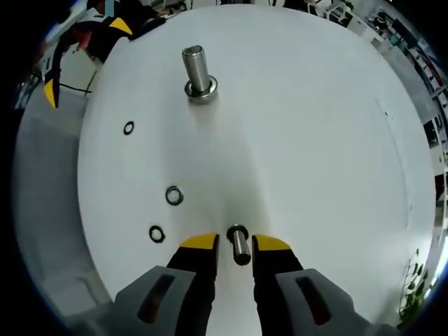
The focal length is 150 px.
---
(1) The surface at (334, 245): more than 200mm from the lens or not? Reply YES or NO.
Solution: NO
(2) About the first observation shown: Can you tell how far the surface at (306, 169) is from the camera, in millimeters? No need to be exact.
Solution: I'd estimate 140mm.
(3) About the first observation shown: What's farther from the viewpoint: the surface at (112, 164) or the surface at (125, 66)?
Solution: It's the surface at (125, 66).
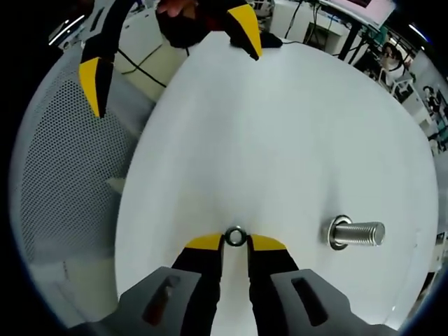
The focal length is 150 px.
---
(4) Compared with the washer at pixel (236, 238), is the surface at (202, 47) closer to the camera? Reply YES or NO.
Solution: NO
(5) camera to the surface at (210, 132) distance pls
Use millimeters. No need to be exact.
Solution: That's 153mm.
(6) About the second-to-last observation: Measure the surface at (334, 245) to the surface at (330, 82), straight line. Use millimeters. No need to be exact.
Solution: Roughly 237mm in a straight line.
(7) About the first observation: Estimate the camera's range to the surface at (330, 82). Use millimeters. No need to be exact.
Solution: 165mm, roughly.
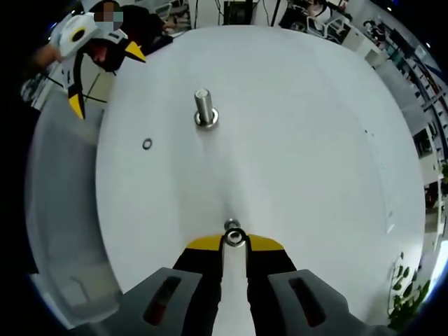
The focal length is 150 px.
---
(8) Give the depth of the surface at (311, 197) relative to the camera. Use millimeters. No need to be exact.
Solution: The depth is 195mm.
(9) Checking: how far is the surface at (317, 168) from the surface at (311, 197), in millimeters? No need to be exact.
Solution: They're about 49mm apart.
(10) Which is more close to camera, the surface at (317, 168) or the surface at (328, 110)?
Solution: The surface at (317, 168).
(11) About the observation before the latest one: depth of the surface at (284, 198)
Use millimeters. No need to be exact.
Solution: Somewhere near 131mm.
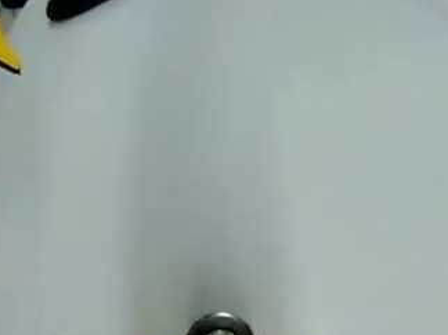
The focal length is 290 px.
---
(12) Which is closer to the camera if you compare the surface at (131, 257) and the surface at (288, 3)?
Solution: That would be the surface at (131, 257).
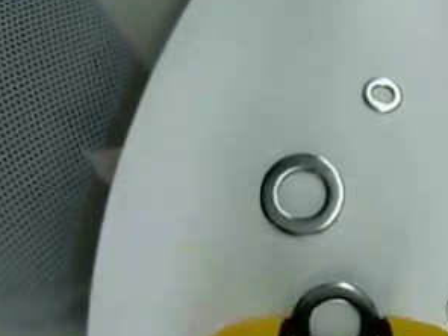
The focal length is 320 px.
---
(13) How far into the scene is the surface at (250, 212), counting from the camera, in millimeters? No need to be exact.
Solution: That's 139mm.
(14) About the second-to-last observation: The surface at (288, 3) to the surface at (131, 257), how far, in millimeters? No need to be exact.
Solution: 260mm
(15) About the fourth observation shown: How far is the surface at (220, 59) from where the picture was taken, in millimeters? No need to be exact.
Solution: Depth: 217mm.
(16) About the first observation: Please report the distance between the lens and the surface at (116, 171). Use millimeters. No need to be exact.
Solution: Estimated at 142mm.
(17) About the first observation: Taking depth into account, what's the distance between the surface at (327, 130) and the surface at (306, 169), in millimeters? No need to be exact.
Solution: About 65mm apart.
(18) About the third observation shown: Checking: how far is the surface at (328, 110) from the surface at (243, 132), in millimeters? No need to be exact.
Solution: My estimate is 194mm.
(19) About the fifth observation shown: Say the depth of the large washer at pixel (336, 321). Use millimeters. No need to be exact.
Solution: About 113mm from the camera.
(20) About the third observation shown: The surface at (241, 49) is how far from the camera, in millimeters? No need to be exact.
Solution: About 275mm.
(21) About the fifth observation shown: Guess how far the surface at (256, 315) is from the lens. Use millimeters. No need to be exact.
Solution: The surface at (256, 315) sits about 124mm away.
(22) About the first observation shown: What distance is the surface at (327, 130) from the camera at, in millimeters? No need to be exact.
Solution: The surface at (327, 130) sits about 149mm away.
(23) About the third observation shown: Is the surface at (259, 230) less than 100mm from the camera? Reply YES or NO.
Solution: NO
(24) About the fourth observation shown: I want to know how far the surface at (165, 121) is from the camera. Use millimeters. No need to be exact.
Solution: The depth is 195mm.
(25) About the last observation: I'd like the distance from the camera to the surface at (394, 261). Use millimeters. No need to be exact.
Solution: 113mm, roughly.
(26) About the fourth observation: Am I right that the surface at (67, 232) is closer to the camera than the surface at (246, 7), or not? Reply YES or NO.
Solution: YES
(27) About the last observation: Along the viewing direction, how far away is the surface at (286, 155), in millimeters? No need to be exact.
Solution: The surface at (286, 155) sits about 142mm away.
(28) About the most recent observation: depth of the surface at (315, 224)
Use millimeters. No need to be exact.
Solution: I'd say 129mm.
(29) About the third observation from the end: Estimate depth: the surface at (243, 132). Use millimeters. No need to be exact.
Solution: Somewhere near 216mm.
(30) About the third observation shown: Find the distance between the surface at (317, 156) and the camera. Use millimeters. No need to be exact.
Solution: I'd say 211mm.
